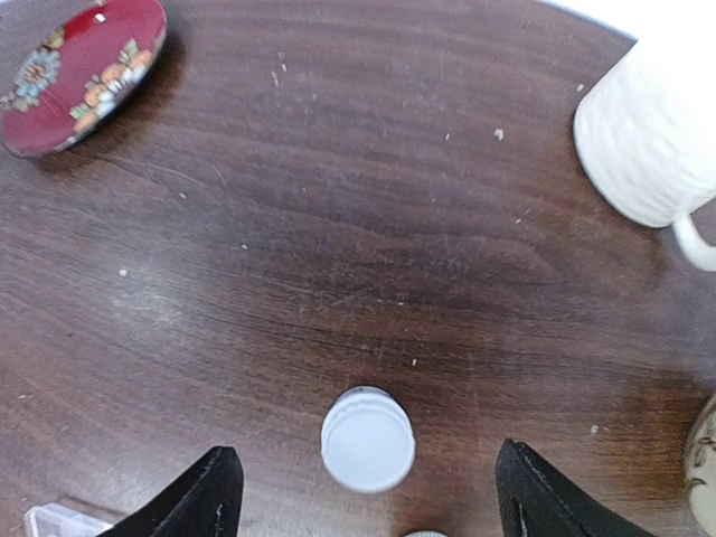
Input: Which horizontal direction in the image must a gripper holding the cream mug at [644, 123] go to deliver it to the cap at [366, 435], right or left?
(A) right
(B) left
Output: (B) left
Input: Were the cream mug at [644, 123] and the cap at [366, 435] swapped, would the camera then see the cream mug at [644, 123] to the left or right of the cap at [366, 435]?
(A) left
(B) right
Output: (A) left
